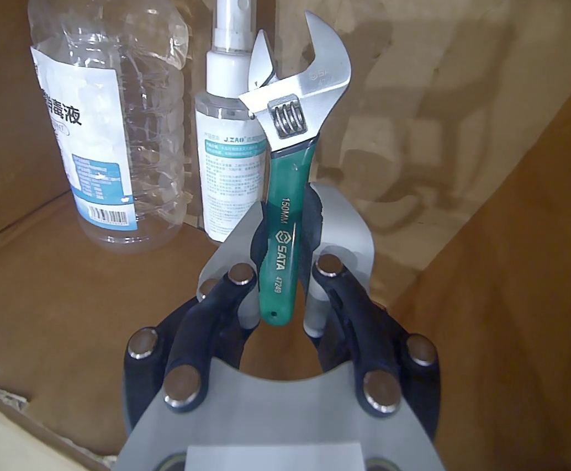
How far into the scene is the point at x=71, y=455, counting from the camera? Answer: The range from the camera to the point at x=71, y=455 is 0.120 metres.
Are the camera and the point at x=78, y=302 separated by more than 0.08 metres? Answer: yes
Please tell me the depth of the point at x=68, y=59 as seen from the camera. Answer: The photo places the point at x=68, y=59 at a depth of 0.097 metres.
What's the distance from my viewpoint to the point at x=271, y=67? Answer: The distance between the lens and the point at x=271, y=67 is 0.098 metres.
